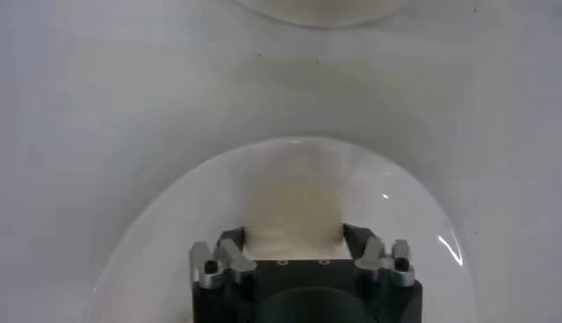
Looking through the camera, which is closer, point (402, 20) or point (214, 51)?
point (214, 51)

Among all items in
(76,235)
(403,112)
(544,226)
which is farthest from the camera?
(544,226)

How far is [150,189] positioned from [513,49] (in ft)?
1.228

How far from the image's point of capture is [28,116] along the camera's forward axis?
0.208 meters

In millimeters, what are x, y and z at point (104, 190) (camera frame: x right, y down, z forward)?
(-135, 18, 217)

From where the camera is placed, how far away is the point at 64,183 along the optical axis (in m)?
0.211

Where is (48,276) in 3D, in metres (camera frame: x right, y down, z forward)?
(-0.170, 0.080, 0.208)

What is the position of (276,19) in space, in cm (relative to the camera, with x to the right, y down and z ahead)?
(-0.6, -12.6, 24.7)

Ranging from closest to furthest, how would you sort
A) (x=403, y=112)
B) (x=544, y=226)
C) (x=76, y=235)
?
(x=76, y=235)
(x=403, y=112)
(x=544, y=226)

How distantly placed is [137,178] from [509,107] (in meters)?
0.358

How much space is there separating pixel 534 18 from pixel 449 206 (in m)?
0.221

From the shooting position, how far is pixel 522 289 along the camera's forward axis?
0.291 meters

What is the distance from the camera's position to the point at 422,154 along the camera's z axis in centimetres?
27.2

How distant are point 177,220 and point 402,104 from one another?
8.64 inches

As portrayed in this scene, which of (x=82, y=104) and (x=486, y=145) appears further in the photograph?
(x=486, y=145)

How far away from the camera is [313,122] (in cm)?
25.1

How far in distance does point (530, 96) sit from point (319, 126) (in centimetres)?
23.5

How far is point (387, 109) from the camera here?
26.6cm

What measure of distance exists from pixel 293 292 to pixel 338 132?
0.512ft

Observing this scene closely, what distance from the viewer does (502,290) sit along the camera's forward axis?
11.27 inches

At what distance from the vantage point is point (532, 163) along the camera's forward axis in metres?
0.297

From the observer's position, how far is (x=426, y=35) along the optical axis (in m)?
0.276

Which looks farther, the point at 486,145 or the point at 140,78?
the point at 486,145
